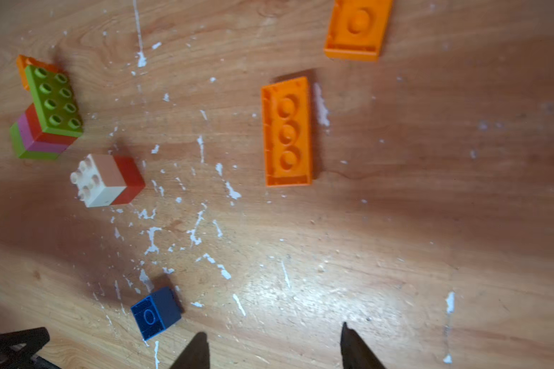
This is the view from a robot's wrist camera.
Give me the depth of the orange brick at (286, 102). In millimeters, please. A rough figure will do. 160
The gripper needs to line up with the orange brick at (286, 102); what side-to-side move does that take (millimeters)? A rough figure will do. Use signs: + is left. -6
